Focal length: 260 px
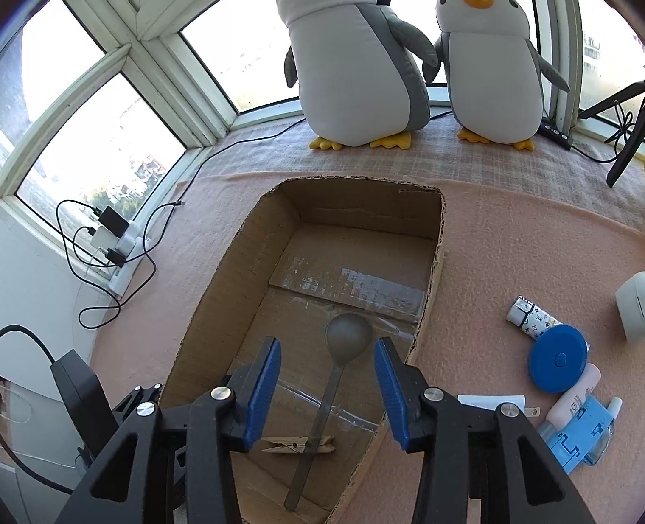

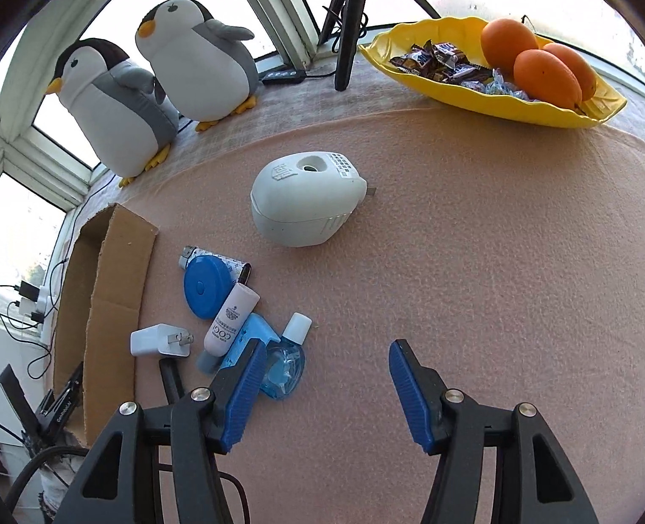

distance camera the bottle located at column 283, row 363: 14.5 cm
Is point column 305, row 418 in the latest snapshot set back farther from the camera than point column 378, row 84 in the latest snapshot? no
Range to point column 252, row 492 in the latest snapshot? 12.9 cm
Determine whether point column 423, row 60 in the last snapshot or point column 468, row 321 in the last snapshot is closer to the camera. point column 468, row 321 in the last snapshot
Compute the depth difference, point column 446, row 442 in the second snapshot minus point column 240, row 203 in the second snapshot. -17.0 cm
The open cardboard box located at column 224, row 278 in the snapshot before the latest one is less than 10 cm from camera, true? no
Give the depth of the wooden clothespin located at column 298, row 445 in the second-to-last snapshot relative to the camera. 15.9 cm
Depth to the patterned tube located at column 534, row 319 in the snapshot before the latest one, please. 14.4 cm
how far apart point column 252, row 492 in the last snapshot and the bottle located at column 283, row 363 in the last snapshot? 11.0 cm
